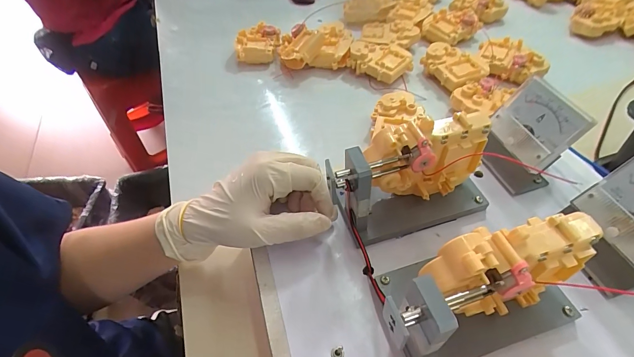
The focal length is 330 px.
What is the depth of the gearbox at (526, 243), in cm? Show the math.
Edges: (418, 271), (601, 237)
Real span ≈ 11.7 cm
Span in pixels = √((601 - 418)² + (271 - 237)²) = 186 px
Depth = focal length × real span / span in pixels = 330 × 11.7 / 186 = 20.8 cm
